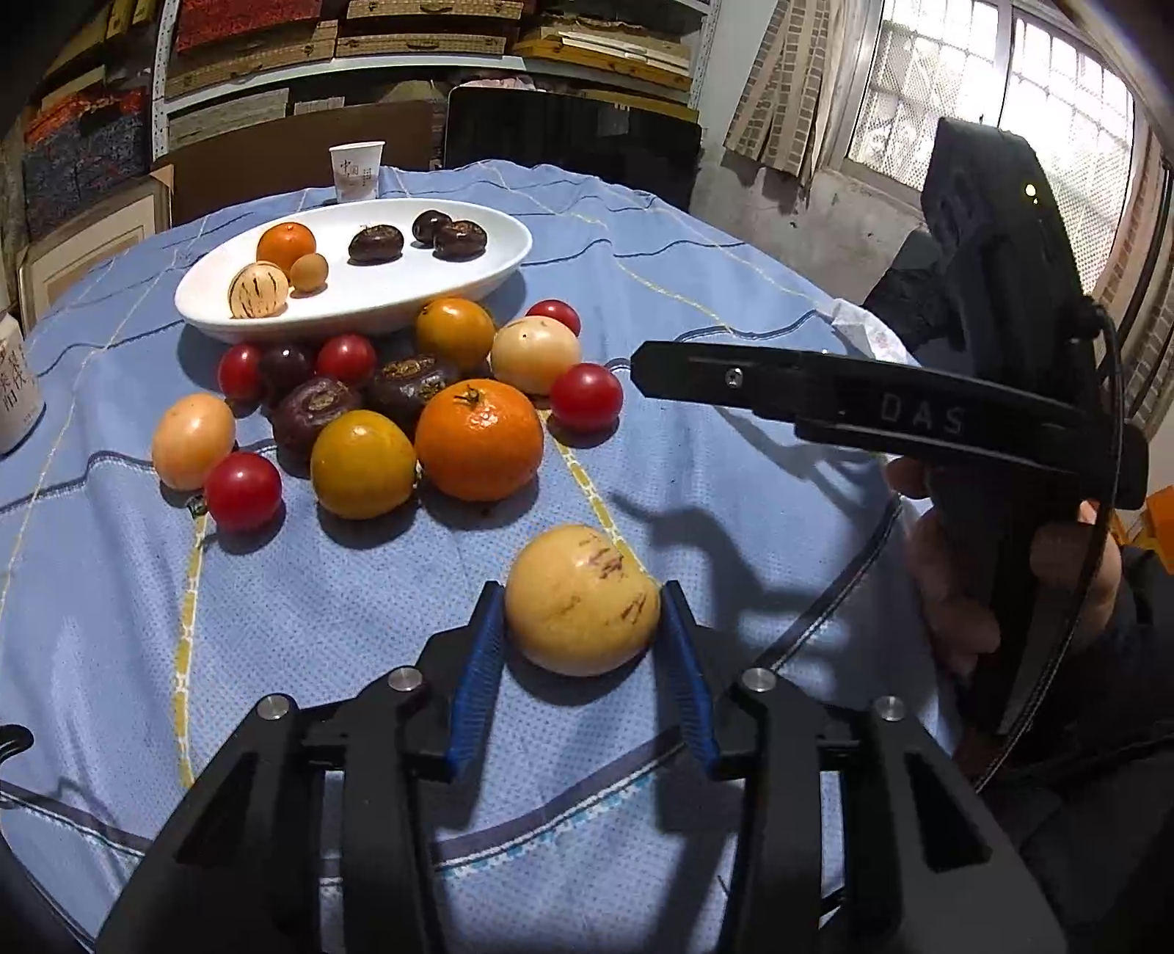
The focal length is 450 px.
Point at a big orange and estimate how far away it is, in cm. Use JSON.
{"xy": [478, 435], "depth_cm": 13.9}
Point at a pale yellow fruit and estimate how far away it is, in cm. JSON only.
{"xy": [580, 607], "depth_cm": 10.4}
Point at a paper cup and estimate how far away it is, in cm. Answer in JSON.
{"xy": [352, 160], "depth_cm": 38.9}
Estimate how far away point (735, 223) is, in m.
1.485
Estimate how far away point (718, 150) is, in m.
1.368
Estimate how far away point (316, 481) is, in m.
0.128
